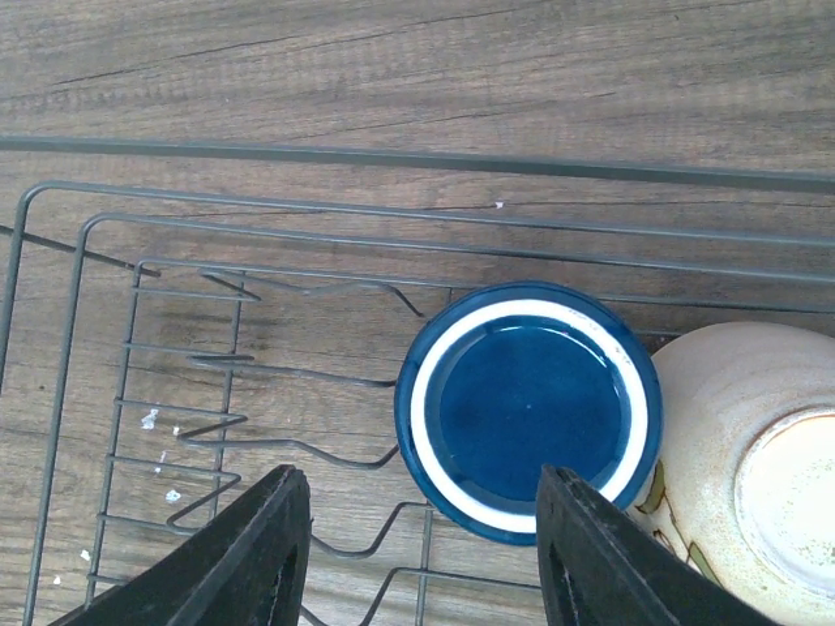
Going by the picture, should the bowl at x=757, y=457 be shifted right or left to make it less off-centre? left
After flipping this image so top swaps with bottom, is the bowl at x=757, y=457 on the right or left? right
